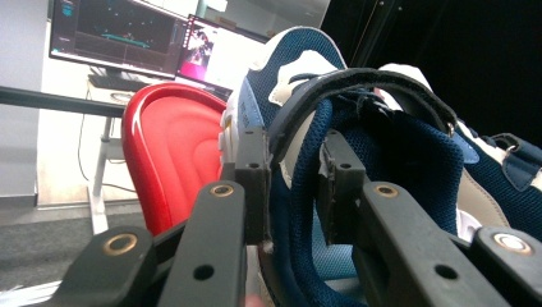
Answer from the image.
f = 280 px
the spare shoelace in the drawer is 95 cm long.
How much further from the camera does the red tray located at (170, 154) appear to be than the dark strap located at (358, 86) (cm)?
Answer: 13.9
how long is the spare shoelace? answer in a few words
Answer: 95 cm
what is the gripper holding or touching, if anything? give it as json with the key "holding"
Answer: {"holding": "blue shoe with a dark strap"}
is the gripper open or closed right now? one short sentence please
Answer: it's mostly closed, with fabric between its fingers.
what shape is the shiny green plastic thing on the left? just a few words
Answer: it's red, not green, with a rounded top
